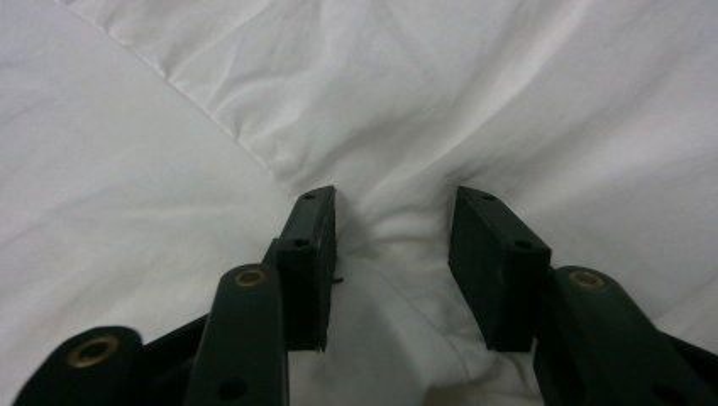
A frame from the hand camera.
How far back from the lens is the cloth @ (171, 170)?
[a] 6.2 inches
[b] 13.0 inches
a
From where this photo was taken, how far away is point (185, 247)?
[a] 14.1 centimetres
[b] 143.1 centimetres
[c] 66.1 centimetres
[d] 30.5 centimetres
a
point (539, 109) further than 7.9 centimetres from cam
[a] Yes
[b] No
a
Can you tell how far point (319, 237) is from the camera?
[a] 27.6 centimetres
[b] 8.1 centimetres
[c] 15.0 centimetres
b
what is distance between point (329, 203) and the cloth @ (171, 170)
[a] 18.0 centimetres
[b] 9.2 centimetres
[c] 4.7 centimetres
b
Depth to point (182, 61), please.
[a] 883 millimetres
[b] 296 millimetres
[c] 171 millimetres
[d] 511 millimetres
c
